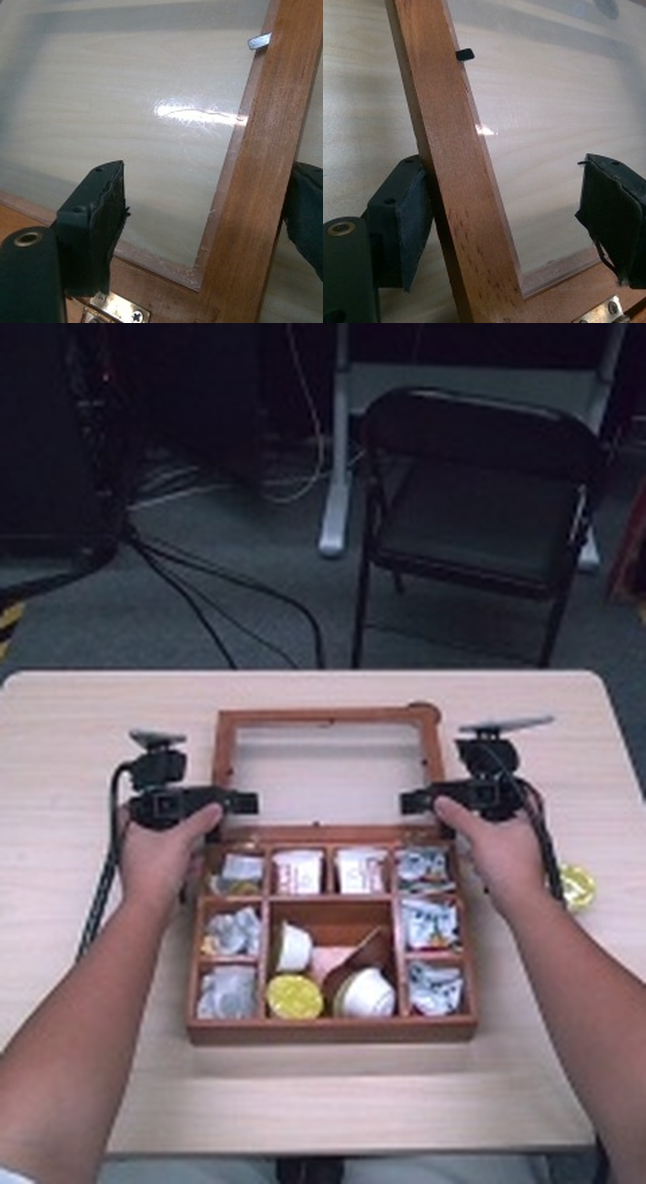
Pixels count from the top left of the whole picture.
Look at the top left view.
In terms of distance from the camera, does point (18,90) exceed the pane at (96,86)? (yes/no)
yes
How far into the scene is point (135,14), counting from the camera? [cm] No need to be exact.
The camera sees point (135,14) at a depth of 22 cm.
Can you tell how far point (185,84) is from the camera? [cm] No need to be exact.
Along the camera's viewing axis, point (185,84) is 18 cm out.
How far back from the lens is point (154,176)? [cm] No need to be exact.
Relative to the camera, point (154,176) sits at a depth of 17 cm.
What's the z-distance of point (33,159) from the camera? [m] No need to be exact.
Point (33,159) lies at roughly 0.22 m from the camera.
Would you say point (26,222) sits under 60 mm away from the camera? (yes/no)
no
